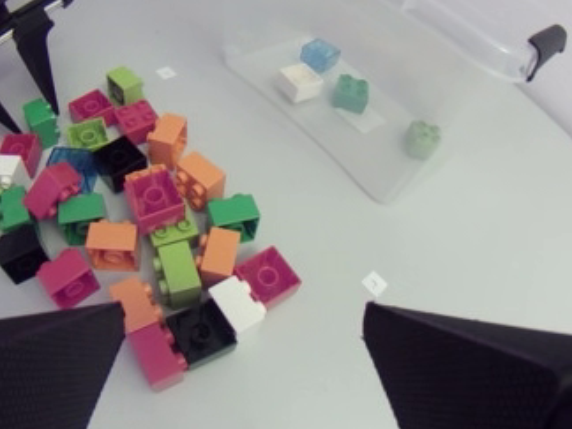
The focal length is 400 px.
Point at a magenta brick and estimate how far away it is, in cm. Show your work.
Position in the image: (267, 272)
Edge pixels: (252, 256), (283, 297)
Size in pixels = √((283 − 252)² + (297 − 256)²) = 51 px
Physical size ≈ 3.3 cm
Depth = focal length × physical size ÷ size in pixels = 400 × 3.3 ÷ 51 = 25.9 cm
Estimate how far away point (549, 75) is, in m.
0.460
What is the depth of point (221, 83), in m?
0.388
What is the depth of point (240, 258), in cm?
28.0
